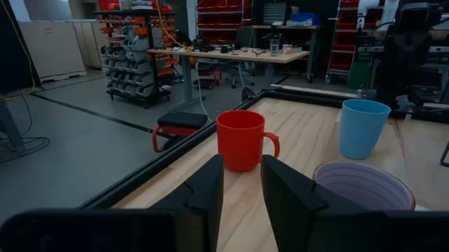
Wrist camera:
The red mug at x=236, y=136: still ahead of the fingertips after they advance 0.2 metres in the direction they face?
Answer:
Yes.
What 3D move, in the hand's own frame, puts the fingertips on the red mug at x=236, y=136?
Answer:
0.005 metres to the right, 0.080 metres down, 0.238 metres forward.
